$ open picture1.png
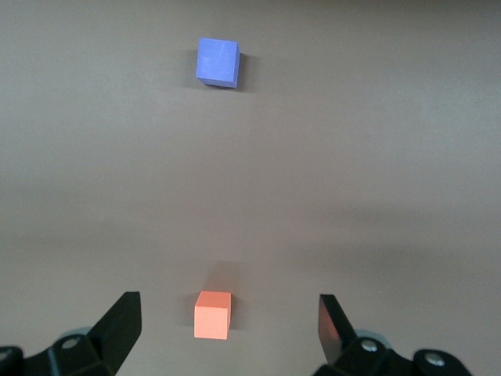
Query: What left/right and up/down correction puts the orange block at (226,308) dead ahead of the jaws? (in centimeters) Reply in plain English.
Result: About 3.3 centimeters to the left and 19.9 centimeters down.
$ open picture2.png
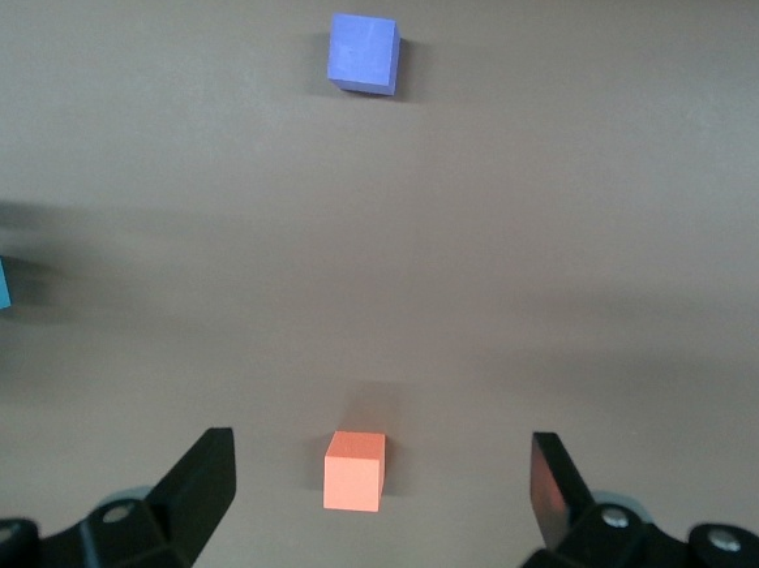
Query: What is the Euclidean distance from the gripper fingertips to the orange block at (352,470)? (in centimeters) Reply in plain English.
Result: I'd put it at 42.6 centimeters.
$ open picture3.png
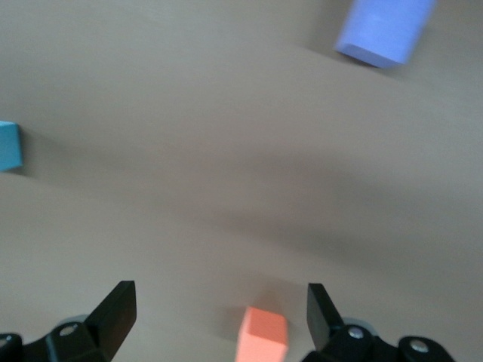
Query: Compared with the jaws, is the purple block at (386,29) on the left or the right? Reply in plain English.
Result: Right, I think.
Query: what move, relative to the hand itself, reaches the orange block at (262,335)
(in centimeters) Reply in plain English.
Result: 4.1 centimeters to the right, 19.3 centimeters down and 24.0 centimeters forward, gripper frame.
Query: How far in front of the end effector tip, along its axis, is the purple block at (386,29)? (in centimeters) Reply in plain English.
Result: The purple block at (386,29): 14.5 centimeters.
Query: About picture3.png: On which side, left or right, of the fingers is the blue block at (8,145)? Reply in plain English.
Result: Left.
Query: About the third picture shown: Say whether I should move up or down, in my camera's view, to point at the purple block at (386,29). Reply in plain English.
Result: Up, in the camera frame.
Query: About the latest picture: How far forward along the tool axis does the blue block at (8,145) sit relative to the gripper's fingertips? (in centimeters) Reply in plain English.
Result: Around 25.1 centimeters forward.
